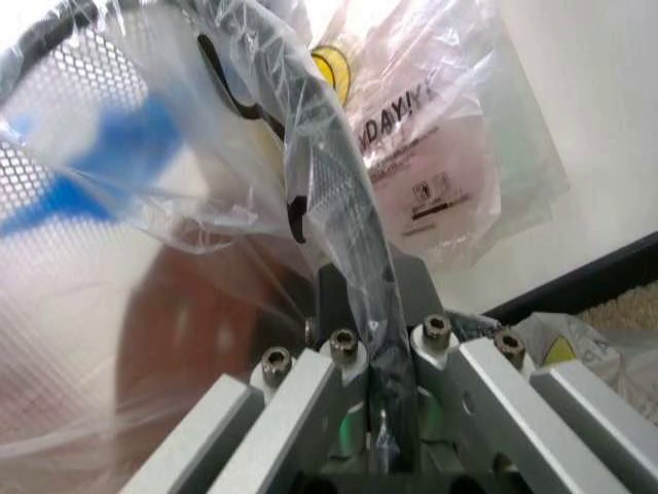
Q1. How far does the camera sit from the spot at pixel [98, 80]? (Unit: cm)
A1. Somewhere near 13cm.

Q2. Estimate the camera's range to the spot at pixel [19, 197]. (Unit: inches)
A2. 6in, roughly.

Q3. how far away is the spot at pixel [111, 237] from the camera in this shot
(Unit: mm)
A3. Roughly 167mm.

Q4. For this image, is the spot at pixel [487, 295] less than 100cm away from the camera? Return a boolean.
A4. true

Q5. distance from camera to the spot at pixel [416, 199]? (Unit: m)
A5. Looks like 0.31m.

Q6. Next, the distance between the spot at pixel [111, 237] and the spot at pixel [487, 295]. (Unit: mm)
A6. 420mm

